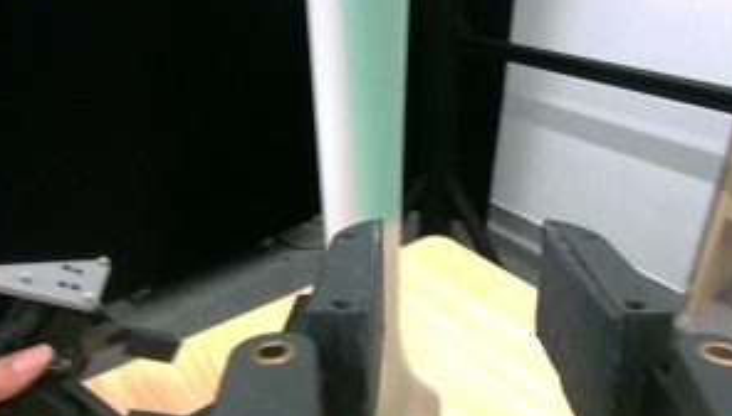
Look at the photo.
sensor-to-surface at 43,6 distance: 1.2 m
Euclidean the surface at 683,308–the surface at 18,201: 1.7 m
distance camera to the surface at 157,30: 1.3 m
spatial distance the surface at 157,30 to the surface at 43,6: 0.2 m
lens-to-surface at 18,201 distance: 1.3 m
